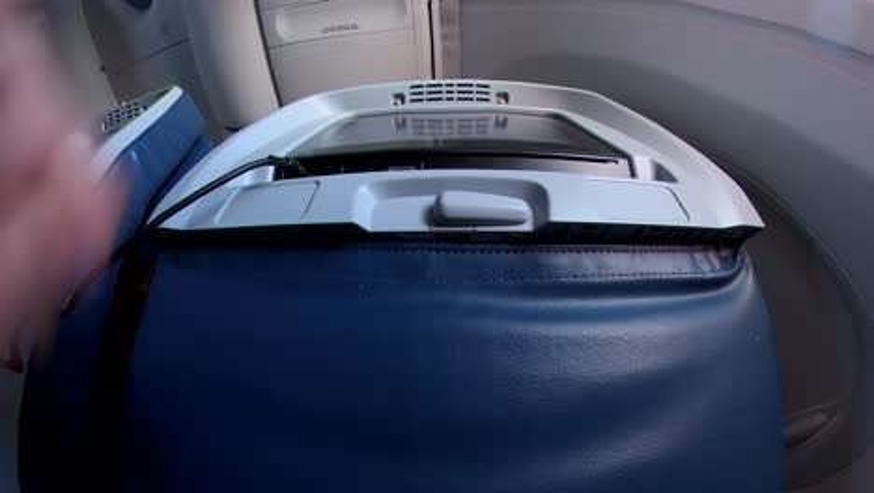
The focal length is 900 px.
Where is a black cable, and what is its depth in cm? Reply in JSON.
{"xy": [182, 208], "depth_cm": 61.7}
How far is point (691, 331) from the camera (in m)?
0.58
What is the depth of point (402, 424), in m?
0.54
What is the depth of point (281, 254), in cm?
58.5
